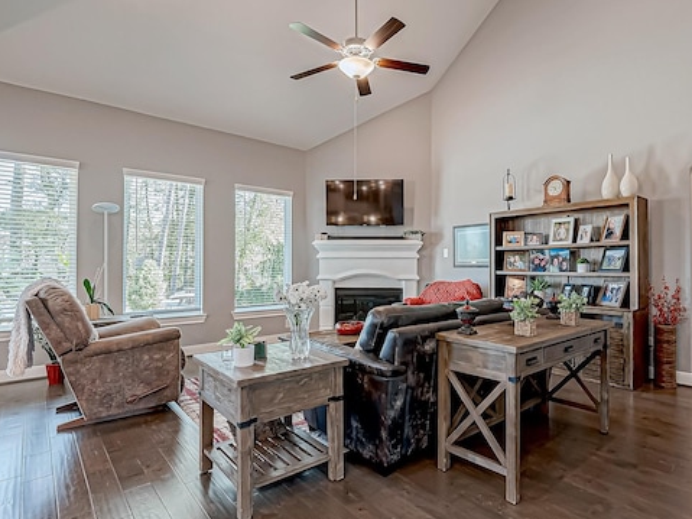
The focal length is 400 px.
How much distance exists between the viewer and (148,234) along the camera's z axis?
16.9 feet

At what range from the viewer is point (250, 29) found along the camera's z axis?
4221 millimetres

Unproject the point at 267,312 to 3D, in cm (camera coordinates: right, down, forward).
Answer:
(-119, 82, 624)

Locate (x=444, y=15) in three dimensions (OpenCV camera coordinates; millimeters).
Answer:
(1226, -3028, 4988)

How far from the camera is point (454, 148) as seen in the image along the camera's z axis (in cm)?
593

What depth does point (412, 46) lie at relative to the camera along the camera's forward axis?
522 cm

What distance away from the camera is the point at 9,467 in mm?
2531

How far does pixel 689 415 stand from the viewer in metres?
3.16

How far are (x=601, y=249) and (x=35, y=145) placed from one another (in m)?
6.18

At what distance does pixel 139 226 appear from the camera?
5086 millimetres

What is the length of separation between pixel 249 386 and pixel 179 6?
11.9ft

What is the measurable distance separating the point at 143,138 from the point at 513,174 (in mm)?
4709

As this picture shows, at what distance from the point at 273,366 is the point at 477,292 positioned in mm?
3751

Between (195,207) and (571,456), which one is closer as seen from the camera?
(571,456)

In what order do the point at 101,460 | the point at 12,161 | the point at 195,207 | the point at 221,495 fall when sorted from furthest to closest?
1. the point at 195,207
2. the point at 12,161
3. the point at 101,460
4. the point at 221,495

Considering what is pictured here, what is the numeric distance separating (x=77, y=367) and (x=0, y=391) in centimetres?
165

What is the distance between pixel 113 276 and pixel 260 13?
334 cm

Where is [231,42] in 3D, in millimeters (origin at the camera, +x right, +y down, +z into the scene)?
(-1200, -2290, 4313)

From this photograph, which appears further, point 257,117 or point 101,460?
point 257,117

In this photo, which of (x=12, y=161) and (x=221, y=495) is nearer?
(x=221, y=495)

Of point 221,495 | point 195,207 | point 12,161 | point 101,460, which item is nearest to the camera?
point 221,495

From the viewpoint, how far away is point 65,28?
375cm

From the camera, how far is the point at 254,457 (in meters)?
2.39
